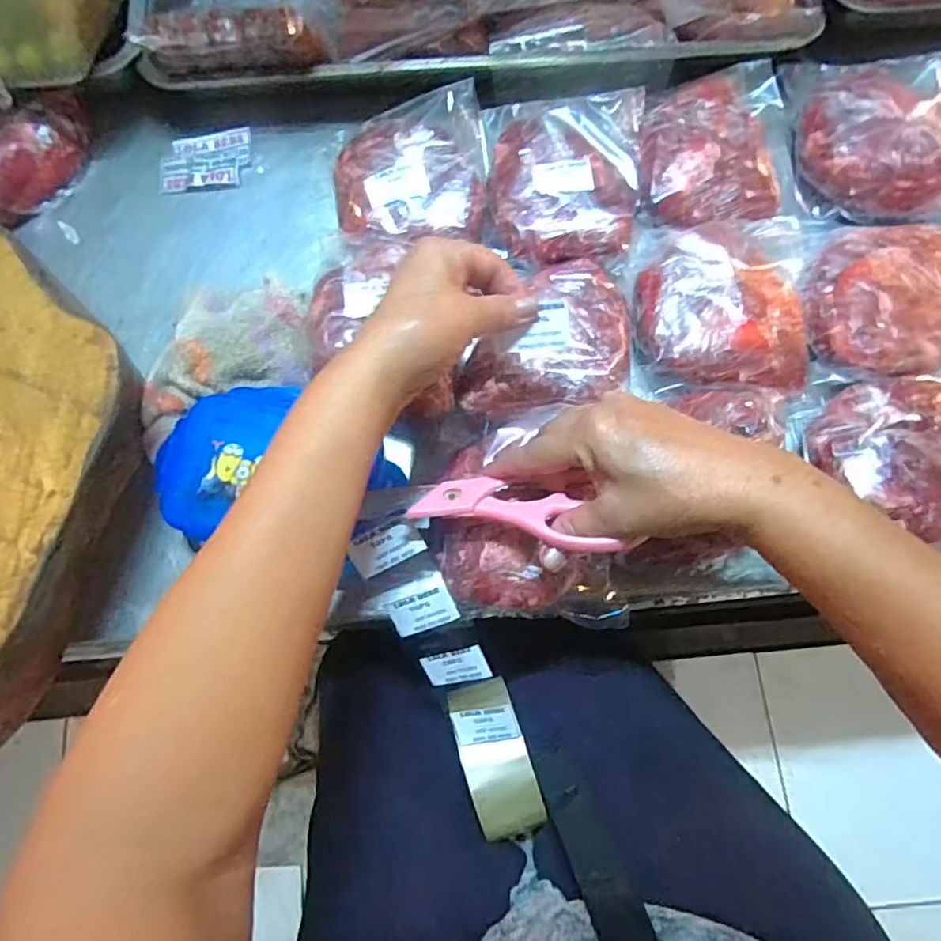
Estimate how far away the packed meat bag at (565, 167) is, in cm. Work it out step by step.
Opposite edges: (563, 99), (563, 262)
Physical size: about 13.0 cm
Apparent size = 262 - 99 = 163 px
Focal length: about 590 px
Depth = focal length * physical size / apparent size = 590 * 13.0 / 163 = 47.1 cm
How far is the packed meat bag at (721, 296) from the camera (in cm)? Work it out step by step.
Opposite edges: (632, 309), (802, 309)
Physical size: about 12.8 cm
Apparent size = 802 - 632 = 170 px
Depth = focal length * physical size / apparent size = 590 * 12.8 / 170 = 44.4 cm
